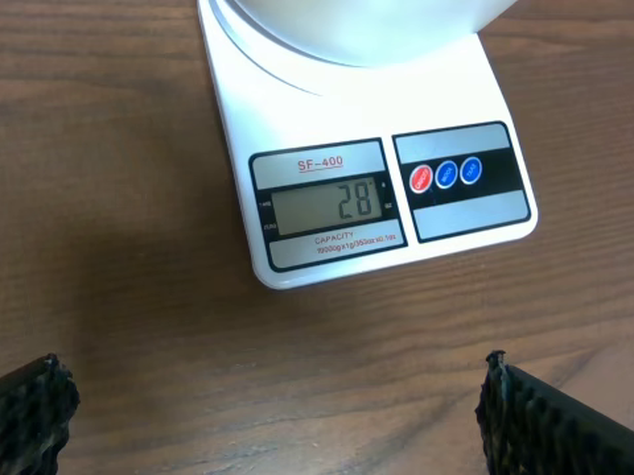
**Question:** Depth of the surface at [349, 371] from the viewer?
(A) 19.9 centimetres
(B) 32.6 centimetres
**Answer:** (A)

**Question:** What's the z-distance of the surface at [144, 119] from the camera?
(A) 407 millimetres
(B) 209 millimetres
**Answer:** (B)

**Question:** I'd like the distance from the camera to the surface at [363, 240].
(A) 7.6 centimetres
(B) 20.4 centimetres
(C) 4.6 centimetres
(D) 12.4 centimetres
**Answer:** (B)

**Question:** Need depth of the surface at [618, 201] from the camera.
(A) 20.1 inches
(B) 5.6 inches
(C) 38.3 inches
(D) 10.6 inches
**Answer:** (D)

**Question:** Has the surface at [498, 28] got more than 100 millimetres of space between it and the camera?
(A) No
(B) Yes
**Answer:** (B)

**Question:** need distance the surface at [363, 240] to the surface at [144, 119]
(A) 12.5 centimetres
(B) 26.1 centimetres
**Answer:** (A)

